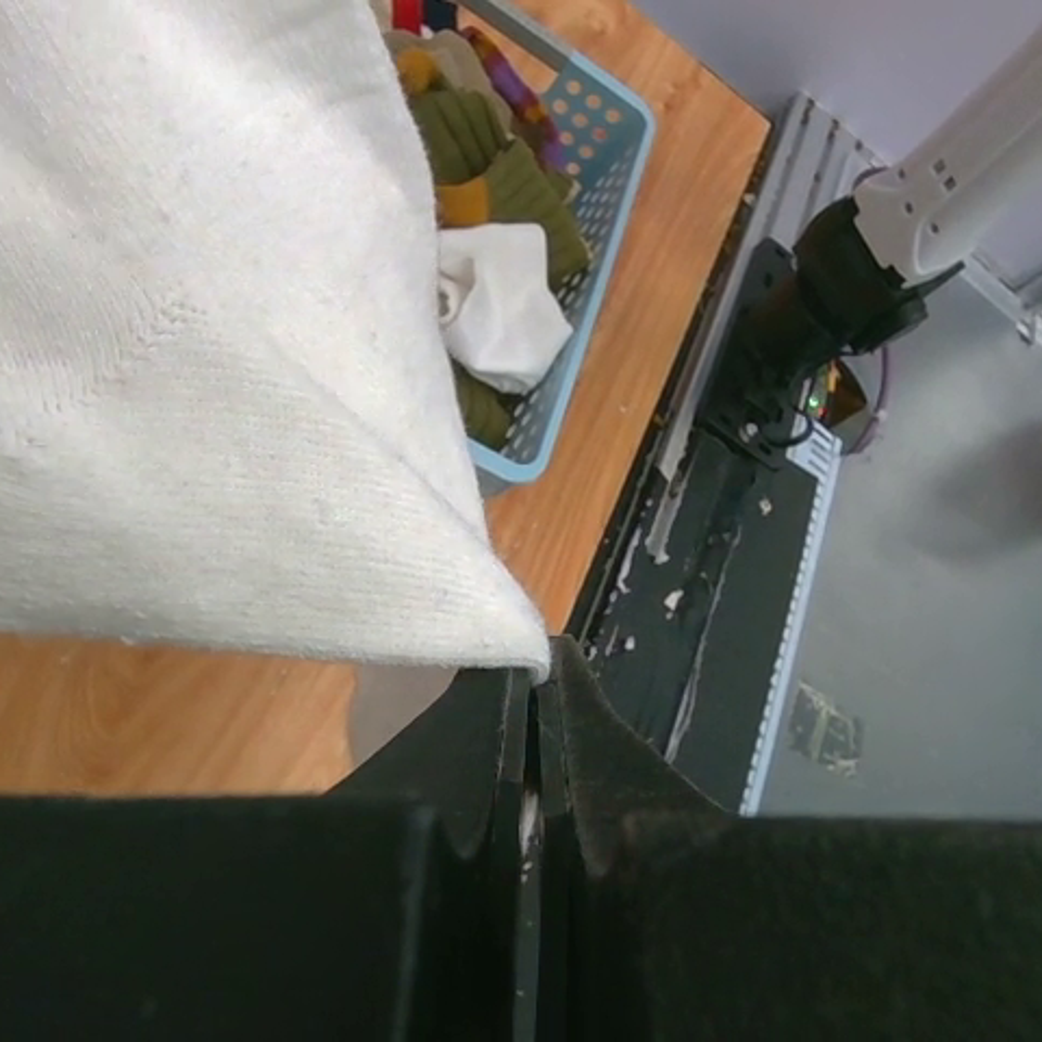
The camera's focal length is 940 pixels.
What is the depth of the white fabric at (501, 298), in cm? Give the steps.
Real span ≈ 8.3 cm
Endpoints: (491, 224), (515, 391)
Span in pixels = √((515 - 491)² + (391 - 224)²) = 169 px
Distance = focal length · real span / span in pixels = 940 · 8.3 / 169 = 46.2 cm
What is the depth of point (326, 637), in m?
0.118
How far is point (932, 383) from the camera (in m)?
0.772
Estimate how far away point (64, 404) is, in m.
0.110
